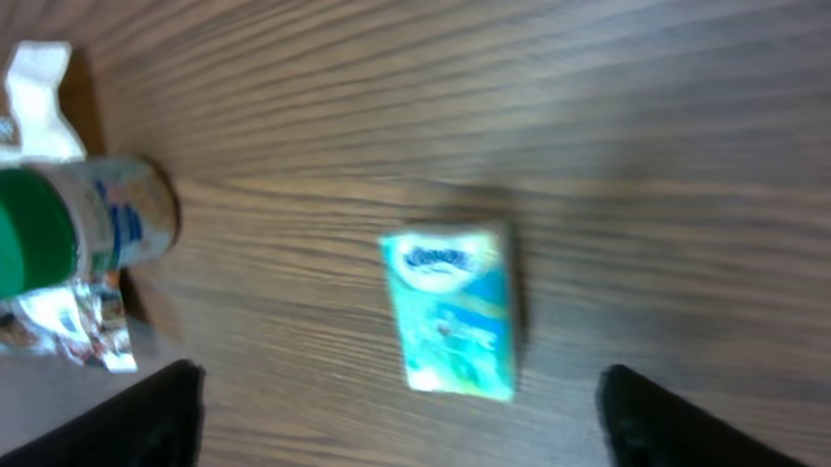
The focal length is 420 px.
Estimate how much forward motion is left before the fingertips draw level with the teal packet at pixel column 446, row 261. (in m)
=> That'd be 0.075 m.
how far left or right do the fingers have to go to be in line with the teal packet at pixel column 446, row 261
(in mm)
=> It comes to 13 mm to the right.
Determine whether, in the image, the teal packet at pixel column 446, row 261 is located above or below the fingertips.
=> The teal packet at pixel column 446, row 261 appears above the fingertips in the image.
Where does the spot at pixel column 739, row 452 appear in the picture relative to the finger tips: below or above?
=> In the picture, the spot at pixel column 739, row 452 is below the finger tips.
